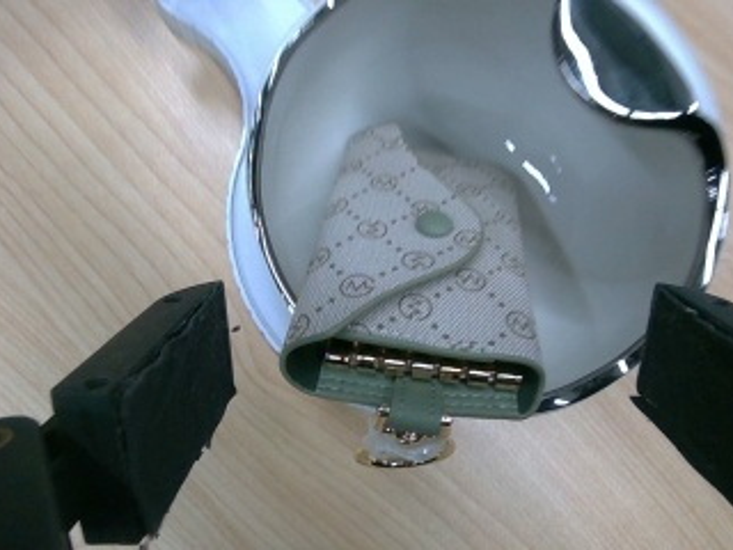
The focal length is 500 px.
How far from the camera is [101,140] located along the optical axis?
0.22 meters

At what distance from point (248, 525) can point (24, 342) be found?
116 millimetres

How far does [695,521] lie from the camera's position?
8.29 inches

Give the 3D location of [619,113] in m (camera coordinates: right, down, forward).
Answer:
(0.059, -0.037, 0.112)

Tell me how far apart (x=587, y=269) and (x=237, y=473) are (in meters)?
0.16

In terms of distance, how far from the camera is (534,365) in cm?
11.4

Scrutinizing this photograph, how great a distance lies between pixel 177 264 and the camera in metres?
0.21

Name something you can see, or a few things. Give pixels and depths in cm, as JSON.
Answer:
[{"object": "grey-green patterned key case", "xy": [422, 285], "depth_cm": 12.6}, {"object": "white bowl", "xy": [365, 104], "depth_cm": 16.5}]

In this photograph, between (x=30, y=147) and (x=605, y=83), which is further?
(x=30, y=147)

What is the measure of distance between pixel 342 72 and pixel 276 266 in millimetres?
63

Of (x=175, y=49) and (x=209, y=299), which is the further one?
(x=175, y=49)

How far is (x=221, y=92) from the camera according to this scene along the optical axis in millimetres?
226

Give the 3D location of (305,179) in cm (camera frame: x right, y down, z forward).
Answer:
(-1.9, -3.0, 15.9)

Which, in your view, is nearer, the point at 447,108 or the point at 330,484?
the point at 447,108

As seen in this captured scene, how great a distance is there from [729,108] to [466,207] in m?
0.20

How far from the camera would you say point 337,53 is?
148 mm

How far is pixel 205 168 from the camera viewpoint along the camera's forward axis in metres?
0.22

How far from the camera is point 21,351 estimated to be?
20.5 centimetres
